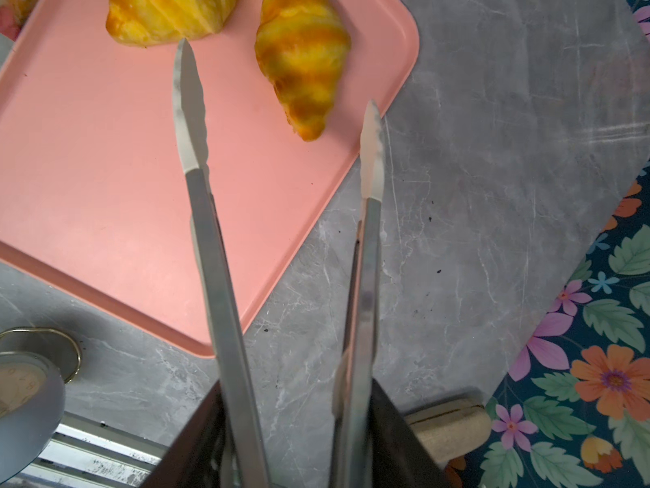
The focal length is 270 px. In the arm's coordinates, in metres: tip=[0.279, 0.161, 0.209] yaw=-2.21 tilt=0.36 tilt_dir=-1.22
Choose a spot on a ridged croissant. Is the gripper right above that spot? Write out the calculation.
Ridged croissant: at (301, 44)
Where the gripper would land: (251, 255)
Error right in the picture ~ 0.038 m
Error up in the picture ~ 0.168 m
Picture right, in the arm's axes = (cos(yaw), sin(yaw)) = (cos(-2.21), sin(-2.21)) = (-0.597, -0.803)
Picture up, in the arm's axes = (-sin(yaw), cos(yaw)) = (0.803, -0.597)
Move = error right * picture right + error up * picture up = 0.038 * (-0.597, -0.803) + 0.168 * (0.803, -0.597) = (0.112, -0.131) m
Goal = tip + move = (0.279, 0.161) + (0.112, -0.131) = (0.391, 0.030) m
Length of the move = sqrt(0.112**2 + (-0.131)**2) = 0.172 m
Lined up (within 0.02 m)? 0.172 >= 0.02, so no
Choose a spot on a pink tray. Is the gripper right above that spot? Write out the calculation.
Pink tray: at (60, 192)
Where the gripper would land: (251, 255)
Error right in the picture ~ -0.163 m
Error up in the picture ~ 0.061 m
Picture right, in the arm's axes = (cos(yaw), sin(yaw)) = (cos(-2.21), sin(-2.21)) = (-0.597, -0.803)
Picture up, in the arm's axes = (-sin(yaw), cos(yaw)) = (0.803, -0.597)
Move = error right * picture right + error up * picture up = -0.163 * (-0.597, -0.803) + 0.061 * (0.803, -0.597) = (0.146, 0.094) m
Goal = tip + move = (0.279, 0.161) + (0.146, 0.094) = (0.425, 0.255) m
Length of the move = sqrt(0.146**2 + 0.094**2) = 0.174 m
Lined up (within 0.02 m)? 0.174 >= 0.02, so no
